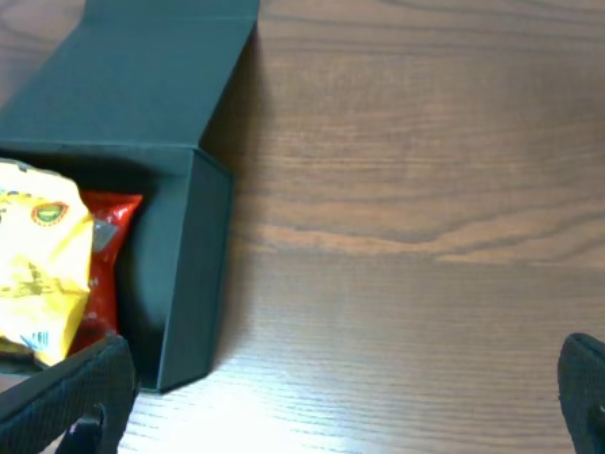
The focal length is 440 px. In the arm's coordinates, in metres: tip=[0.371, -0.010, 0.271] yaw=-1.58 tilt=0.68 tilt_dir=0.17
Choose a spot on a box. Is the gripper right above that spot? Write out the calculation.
Box: at (102, 122)
Spot straight below the gripper: (388, 328)
Gap right in the picture ≈ -0.227 m
Gap up in the picture ≈ 0.162 m
Picture right, in the arm's axes = (cos(yaw), sin(yaw)) = (cos(-1.58), sin(-1.58)) = (-0.009, -1.000)
Picture up, in the arm's axes = (-sin(yaw), cos(yaw)) = (1.000, -0.009)
Move = gap right × picture right + gap up × picture up = -0.227 × (-0.009, -1.000) + 0.162 × (1.000, -0.009) = (0.164, 0.226) m
New position = tip + move = (0.371, -0.010) + (0.164, 0.226) = (0.535, 0.216) m
Distance to move = √(0.164² + 0.226²) = 0.279 m
Lined up (within 0.02 m)? 0.279 ≥ 0.02, so no
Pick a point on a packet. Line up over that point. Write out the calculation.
Packet: at (35, 277)
Spot straight below the gripper: (388, 328)
Gap right in the picture ≈ -0.273 m
Gap up in the picture ≈ 0.037 m
Picture right, in the arm's axes = (cos(yaw), sin(yaw)) = (cos(-1.58), sin(-1.58)) = (-0.009, -1.000)
Picture up, in the arm's axes = (-sin(yaw), cos(yaw)) = (1.000, -0.009)
Move = gap right × picture right + gap up × picture up = -0.273 × (-0.009, -1.000) + 0.037 × (1.000, -0.009) = (0.039, 0.273) m
New position = tip + move = (0.371, -0.010) + (0.039, 0.273) = (0.410, 0.263) m
Distance to move = √(0.039² + 0.273²) = 0.276 m
Already lined up (within 0.02 m)? 0.276 ≥ 0.02, so no
